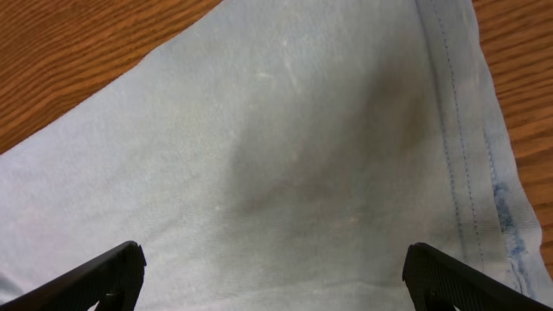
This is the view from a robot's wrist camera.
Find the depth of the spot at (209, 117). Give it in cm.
15.3 cm

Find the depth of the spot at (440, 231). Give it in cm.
13.6 cm

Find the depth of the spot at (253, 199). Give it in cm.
15.8 cm

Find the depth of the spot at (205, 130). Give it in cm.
15.6 cm

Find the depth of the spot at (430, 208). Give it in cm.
13.5 cm

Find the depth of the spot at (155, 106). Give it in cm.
16.0 cm

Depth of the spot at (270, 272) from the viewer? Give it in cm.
16.6 cm

